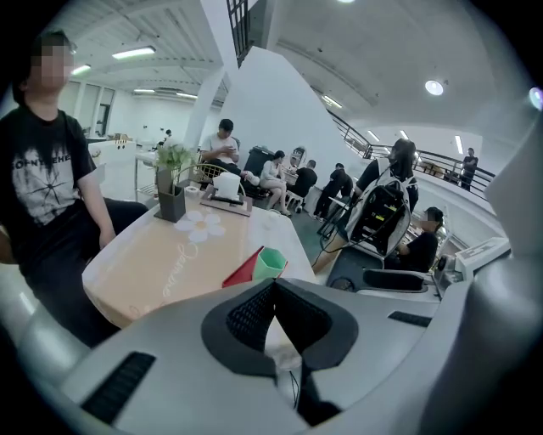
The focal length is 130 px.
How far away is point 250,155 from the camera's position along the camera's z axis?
2418 mm

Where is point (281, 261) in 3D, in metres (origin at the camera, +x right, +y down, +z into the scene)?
(0.020, 0.107, 0.295)

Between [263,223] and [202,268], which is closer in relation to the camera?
[202,268]

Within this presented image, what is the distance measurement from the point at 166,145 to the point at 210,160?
3.551 ft

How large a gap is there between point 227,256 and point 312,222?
2.791 metres

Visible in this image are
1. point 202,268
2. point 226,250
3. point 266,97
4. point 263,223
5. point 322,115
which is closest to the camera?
point 202,268

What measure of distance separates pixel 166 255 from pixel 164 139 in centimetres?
487.0

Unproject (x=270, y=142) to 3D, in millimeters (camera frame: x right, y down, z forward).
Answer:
(-60, -1776, 2812)

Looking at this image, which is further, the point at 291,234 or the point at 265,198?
the point at 265,198

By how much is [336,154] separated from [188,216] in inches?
159.25

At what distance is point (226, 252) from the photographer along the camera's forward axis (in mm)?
360

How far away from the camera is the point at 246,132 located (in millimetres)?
2570

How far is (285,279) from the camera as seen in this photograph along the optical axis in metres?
0.099

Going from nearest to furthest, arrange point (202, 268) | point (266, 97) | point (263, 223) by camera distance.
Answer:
point (202, 268)
point (263, 223)
point (266, 97)

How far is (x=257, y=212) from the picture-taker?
25.90 inches

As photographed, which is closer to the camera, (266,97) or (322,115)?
(266,97)

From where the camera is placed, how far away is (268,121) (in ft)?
8.464

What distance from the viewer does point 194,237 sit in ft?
1.171

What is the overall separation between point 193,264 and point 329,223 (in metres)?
2.605

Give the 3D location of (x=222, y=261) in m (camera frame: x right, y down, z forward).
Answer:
(-0.137, 0.123, 0.327)

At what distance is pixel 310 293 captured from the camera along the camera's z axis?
0.078 m

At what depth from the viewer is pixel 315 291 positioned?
3.16 inches

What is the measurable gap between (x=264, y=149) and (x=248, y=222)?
225.5 centimetres
